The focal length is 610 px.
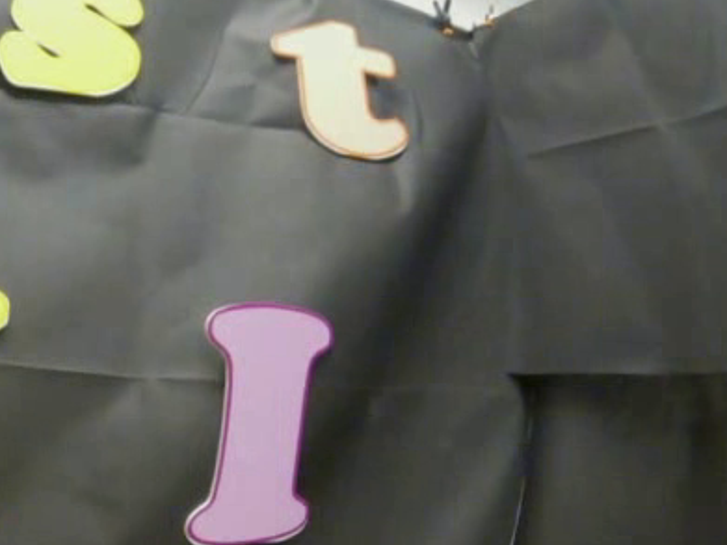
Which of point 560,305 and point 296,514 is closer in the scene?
point 296,514

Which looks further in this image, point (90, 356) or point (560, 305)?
point (560, 305)

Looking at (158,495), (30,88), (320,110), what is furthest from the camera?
(320,110)

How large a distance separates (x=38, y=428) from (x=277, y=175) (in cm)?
54.5

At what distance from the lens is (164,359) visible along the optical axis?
0.68 m

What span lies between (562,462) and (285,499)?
46.1 centimetres

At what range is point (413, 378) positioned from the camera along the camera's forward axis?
87.7cm

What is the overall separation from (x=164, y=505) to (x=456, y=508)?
0.45m

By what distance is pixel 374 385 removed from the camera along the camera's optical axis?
0.83 m

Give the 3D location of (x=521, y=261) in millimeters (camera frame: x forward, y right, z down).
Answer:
(1031, 283, -29)

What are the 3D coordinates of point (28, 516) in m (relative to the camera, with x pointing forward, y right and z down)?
(0.523, -0.346, 0.305)

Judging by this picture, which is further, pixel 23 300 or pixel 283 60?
pixel 283 60

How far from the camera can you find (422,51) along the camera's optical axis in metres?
1.23

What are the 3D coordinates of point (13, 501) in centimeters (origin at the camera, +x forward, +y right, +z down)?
(52.0, -36.3, 28.6)

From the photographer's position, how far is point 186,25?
97.3cm

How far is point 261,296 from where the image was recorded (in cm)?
77.9

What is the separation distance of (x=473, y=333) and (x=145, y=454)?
0.56 m

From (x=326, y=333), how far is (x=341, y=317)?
4.2 cm

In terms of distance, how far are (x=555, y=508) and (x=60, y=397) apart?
75.7 centimetres

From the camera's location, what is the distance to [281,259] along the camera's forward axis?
82.5cm

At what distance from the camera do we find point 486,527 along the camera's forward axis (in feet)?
2.83

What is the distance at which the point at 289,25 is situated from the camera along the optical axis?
3.565 feet

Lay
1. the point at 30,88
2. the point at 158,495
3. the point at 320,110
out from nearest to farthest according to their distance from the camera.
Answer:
the point at 158,495 < the point at 30,88 < the point at 320,110
